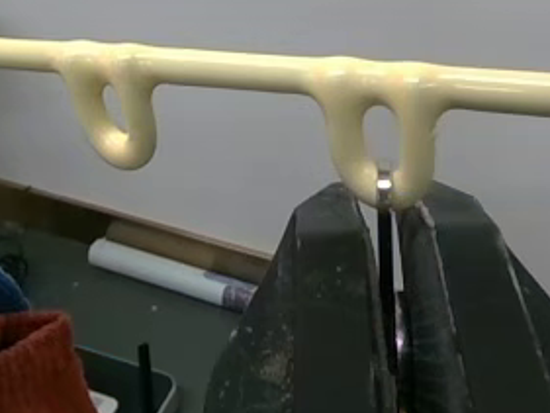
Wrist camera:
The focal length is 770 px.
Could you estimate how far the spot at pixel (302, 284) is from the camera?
7.5 cm.
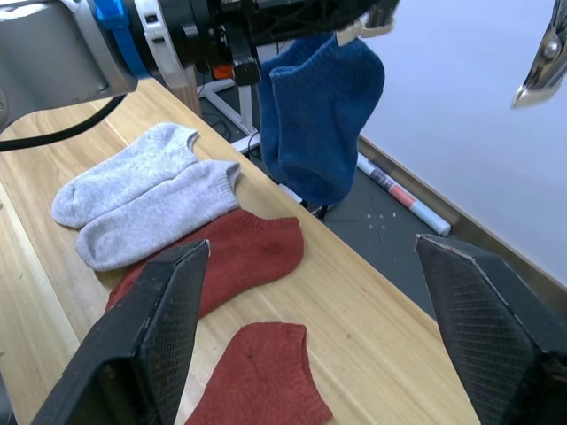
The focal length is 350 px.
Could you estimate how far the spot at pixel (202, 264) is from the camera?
10.1 cm.
